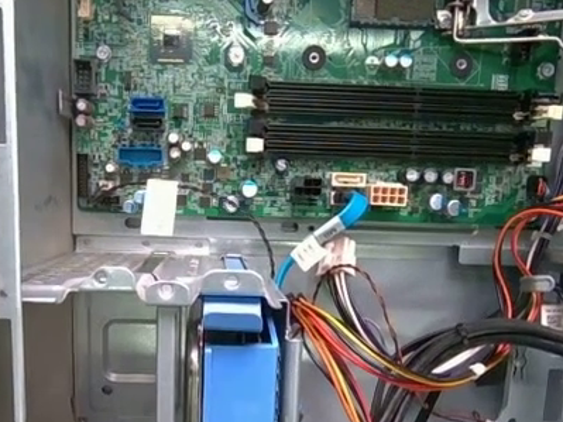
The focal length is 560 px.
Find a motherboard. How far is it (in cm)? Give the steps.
Position in the image: (280, 79)
Endpoints: (71, 77), (554, 87)
Apparent size = √((554 - 71)² + (87 - 77)²) = 483 px
True size ≈ 24.3 cm
Distance = focal length · true size / apparent size = 560 · 24.3 / 483 = 28.2 cm
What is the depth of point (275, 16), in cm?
27.5
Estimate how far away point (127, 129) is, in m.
0.28
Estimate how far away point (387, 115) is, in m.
0.28
